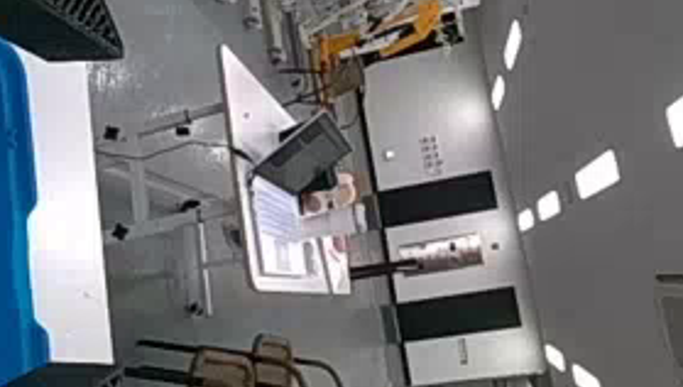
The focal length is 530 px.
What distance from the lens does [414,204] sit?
859.4 centimetres

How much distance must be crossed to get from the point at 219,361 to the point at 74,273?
42.68 inches

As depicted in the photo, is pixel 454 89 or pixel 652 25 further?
pixel 454 89

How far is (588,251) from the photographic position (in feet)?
19.27

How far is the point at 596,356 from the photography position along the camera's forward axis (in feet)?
20.61

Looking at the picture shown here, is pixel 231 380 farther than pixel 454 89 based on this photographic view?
No

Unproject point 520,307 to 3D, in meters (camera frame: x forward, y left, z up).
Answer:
(8.776, -2.916, -1.870)

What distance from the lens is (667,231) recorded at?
13.031 feet

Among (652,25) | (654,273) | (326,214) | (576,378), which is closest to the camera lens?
(326,214)

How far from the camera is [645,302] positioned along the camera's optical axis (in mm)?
4597

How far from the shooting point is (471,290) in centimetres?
888.2

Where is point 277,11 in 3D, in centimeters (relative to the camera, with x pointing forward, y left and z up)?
(494.1, 59.5, 168.9)

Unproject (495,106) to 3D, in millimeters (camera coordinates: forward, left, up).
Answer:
(8348, -2369, 1341)

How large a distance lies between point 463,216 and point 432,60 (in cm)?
251.4

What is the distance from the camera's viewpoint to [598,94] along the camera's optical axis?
15.934 ft

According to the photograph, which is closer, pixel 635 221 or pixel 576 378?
pixel 635 221

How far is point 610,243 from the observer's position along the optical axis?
516.3cm

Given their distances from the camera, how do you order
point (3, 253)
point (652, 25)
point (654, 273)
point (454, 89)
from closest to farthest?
point (3, 253) → point (652, 25) → point (654, 273) → point (454, 89)

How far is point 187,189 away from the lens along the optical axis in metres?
2.54

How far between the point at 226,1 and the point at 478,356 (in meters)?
7.32

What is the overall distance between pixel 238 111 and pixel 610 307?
5.30m

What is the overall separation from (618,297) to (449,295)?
393.2cm

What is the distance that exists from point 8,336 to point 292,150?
0.98m
